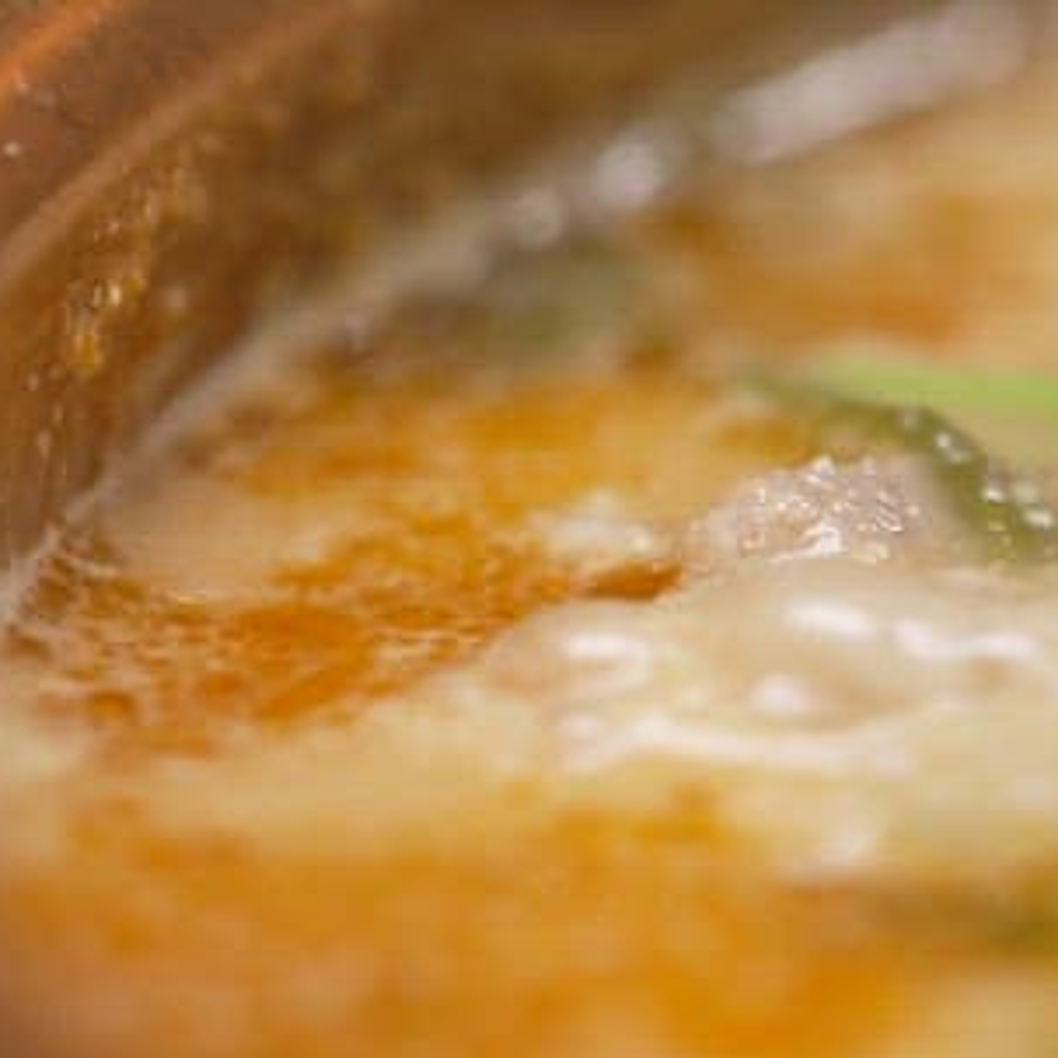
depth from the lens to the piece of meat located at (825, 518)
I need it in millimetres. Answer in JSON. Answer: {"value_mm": 438}
